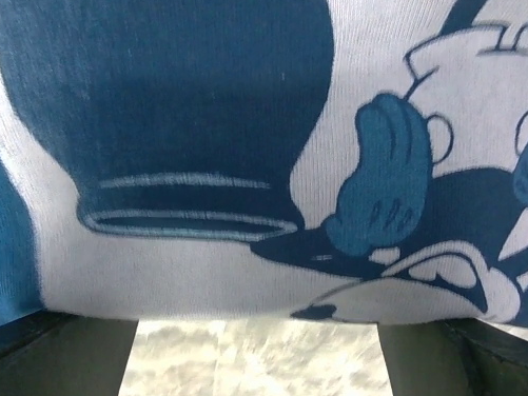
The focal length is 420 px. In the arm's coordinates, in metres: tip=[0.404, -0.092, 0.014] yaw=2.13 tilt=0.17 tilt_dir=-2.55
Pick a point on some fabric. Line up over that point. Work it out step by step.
Fabric: at (348, 150)
Going straight down, the gripper lands at: (256, 278)
Offset right in the picture ≈ 0.025 m
Offset up in the picture ≈ 0.059 m
Picture right, in the arm's axes = (cos(yaw), sin(yaw)) = (cos(2.13), sin(2.13)) = (-0.531, 0.848)
Picture up, in the arm's axes = (-sin(yaw), cos(yaw)) = (-0.848, -0.531)
Move = offset right × picture right + offset up × picture up = 0.025 × (-0.531, 0.848) + 0.059 × (-0.848, -0.531) = (-0.063, -0.010) m
New position = tip + move = (0.404, -0.092) + (-0.063, -0.010) = (0.341, -0.102) m
Length of the move = √((-0.063)² + (-0.010)²) = 0.064 m
Already lined up (within 0.02 m)? 0.064 ≥ 0.02, so no
